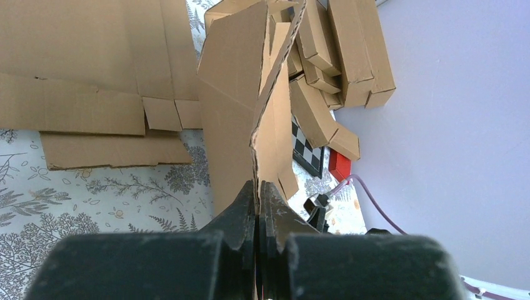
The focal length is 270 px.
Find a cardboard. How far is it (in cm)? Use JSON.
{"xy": [357, 76], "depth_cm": 63.2}
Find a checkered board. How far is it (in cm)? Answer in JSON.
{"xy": [308, 156], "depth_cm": 68.5}
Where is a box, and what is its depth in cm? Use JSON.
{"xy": [383, 87], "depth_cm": 67.0}
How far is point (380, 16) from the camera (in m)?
0.836
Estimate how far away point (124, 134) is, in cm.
35.6
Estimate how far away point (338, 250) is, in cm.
3.2
